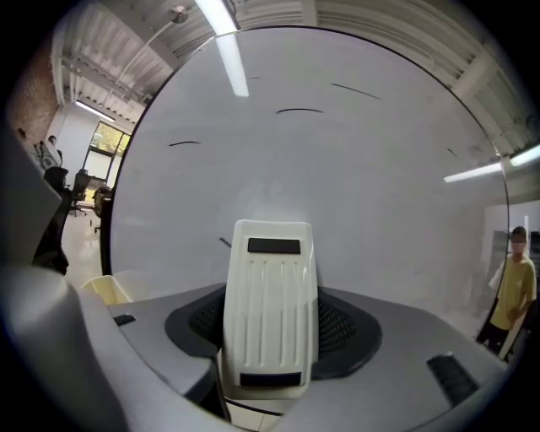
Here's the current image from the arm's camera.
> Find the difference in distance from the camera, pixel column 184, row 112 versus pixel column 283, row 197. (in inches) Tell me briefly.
1.1 in.
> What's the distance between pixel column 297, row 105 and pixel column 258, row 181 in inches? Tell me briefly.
Around 3.6 in.
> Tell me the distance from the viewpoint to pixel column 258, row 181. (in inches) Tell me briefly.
Depth: 4.2 in.
